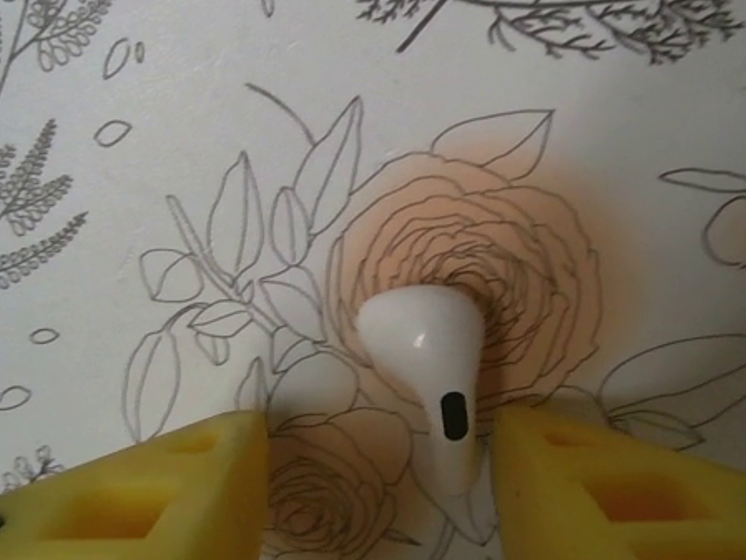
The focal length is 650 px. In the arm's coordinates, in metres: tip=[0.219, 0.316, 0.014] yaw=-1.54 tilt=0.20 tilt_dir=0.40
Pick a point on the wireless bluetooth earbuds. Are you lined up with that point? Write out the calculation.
Wireless bluetooth earbuds: at (426, 368)
Spot straight below the gripper: (381, 425)
Gap right in the image: about 0.006 m
Gap up in the image: about 0.016 m
Image right, in the arm's axes = (cos(yaw), sin(yaw)) = (cos(-1.54), sin(-1.54)) = (0.031, -1.000)
Image up, in the arm's axes = (-sin(yaw), cos(yaw)) = (1.000, 0.031)
Move = gap right * image right + gap up * image up = 0.006 * (0.031, -1.000) + 0.016 * (1.000, 0.031) = (0.016, -0.006) m
Target = tip + move = (0.219, 0.316) + (0.016, -0.006) = (0.235, 0.310) m
Distance to move = sqrt(0.016^2 + (-0.006)^2) = 0.017 m
Lined up (within 0.02 m)? 0.017 < 0.02, so yes
